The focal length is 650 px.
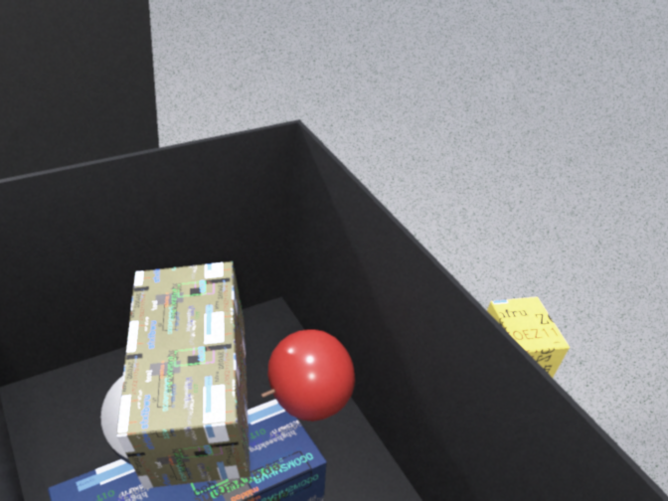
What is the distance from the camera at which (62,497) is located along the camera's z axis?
1.410 feet

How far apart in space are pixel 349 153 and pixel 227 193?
1957mm

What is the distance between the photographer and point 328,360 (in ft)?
1.552

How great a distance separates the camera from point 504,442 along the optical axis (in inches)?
16.84

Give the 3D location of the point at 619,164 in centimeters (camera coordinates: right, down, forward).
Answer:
(113.8, -34.4, 265.6)

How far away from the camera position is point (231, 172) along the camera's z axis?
22.00 inches

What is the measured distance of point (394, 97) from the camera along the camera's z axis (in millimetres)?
2878

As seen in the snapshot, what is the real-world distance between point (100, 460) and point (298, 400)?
0.195m

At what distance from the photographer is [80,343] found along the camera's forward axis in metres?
0.592

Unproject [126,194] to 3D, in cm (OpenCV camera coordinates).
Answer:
(-16.9, -4.6, 51.6)

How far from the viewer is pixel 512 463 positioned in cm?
42.6

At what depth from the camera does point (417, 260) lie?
459mm

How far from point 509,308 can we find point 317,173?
0.200 m

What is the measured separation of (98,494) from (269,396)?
201mm

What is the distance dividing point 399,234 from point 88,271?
0.270 m

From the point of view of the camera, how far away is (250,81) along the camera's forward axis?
2854mm

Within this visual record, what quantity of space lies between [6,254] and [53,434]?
0.166 meters

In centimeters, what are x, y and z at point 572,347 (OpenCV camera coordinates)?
(66.8, 27.3, 186.4)
